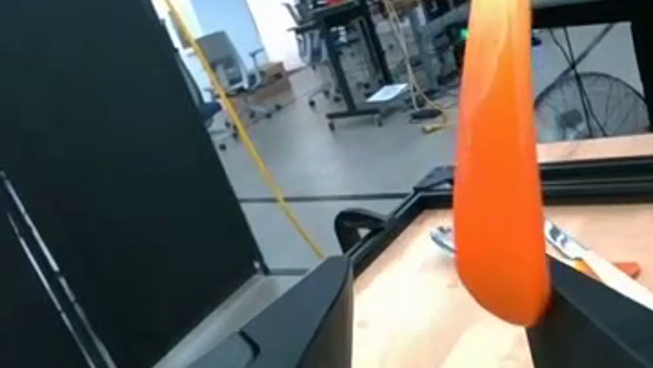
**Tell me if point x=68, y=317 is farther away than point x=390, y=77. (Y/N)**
N

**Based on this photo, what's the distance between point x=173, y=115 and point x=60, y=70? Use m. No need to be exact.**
0.5

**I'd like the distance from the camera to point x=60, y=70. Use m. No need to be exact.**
2.2

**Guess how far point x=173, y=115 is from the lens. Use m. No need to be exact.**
2.5

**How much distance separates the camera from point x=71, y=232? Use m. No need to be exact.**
2.1

